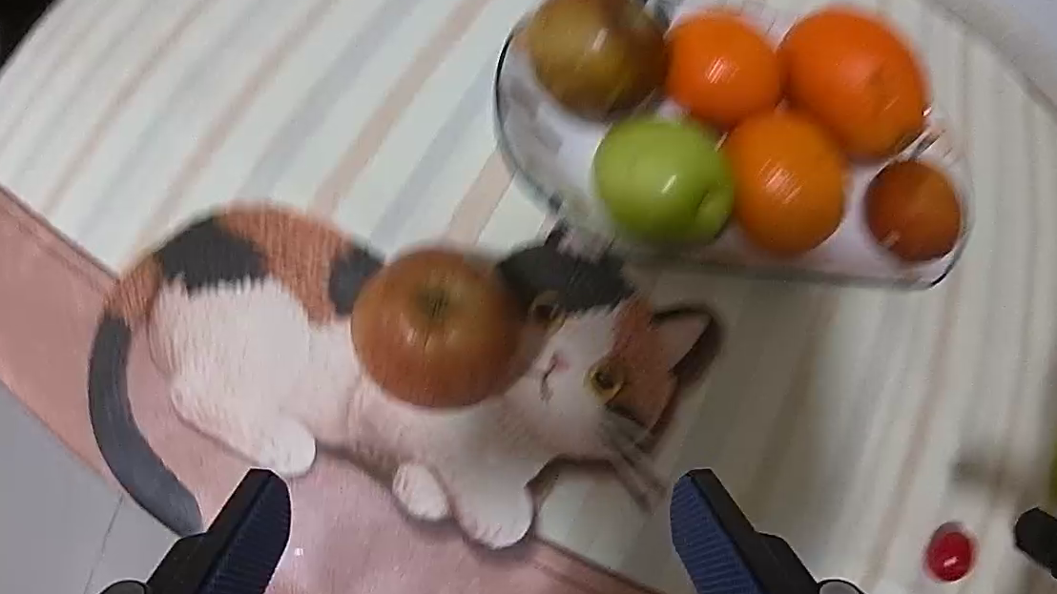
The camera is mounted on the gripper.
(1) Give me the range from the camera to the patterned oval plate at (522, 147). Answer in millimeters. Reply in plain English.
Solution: In this image, the depth of the patterned oval plate at (522, 147) is roughly 246 millimeters.
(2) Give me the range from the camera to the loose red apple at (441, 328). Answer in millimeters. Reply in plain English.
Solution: In this image, the depth of the loose red apple at (441, 328) is roughly 191 millimeters.
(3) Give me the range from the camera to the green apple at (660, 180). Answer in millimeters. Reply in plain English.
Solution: In this image, the depth of the green apple at (660, 180) is roughly 205 millimeters.
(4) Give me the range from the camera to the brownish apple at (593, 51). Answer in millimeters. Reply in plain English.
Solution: In this image, the depth of the brownish apple at (593, 51) is roughly 219 millimeters.
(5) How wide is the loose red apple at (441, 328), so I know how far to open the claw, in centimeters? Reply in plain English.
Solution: The loose red apple at (441, 328) measures 5.9 centimeters across.
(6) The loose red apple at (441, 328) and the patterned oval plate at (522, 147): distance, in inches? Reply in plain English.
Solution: The straight-line distance between the loose red apple at (441, 328) and the patterned oval plate at (522, 147) is 3.9 inches.
